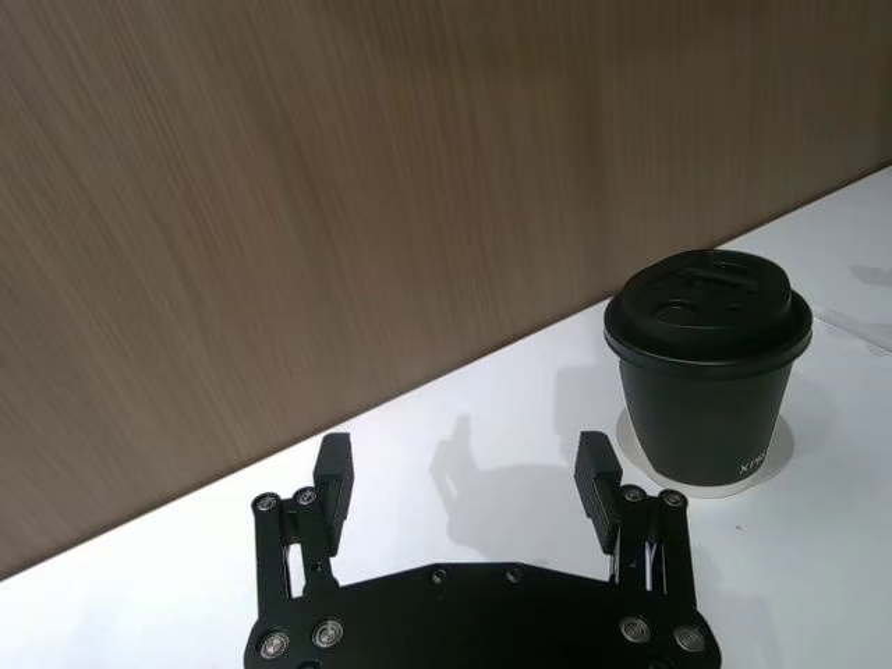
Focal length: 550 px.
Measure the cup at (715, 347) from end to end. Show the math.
Real size ~ 11.5 cm
Edges: (686, 252), (754, 472)
Apparent size = sqrt((754 - 686)**2 + (472 - 252)**2) = 230 px
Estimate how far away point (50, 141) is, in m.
0.269
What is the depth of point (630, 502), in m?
0.149
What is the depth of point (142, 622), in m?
0.289
